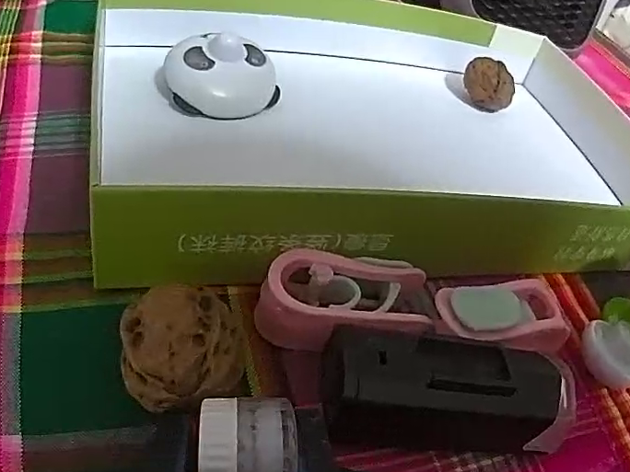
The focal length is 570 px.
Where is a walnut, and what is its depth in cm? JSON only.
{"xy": [180, 344], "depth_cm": 12.2}
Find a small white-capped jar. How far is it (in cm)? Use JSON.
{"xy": [246, 464], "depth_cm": 10.5}
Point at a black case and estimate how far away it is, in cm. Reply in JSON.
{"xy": [442, 390], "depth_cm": 12.5}
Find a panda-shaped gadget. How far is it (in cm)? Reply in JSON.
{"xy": [221, 77], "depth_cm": 20.3}
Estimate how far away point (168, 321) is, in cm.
12.5
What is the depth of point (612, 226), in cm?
16.8
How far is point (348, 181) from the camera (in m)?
0.199
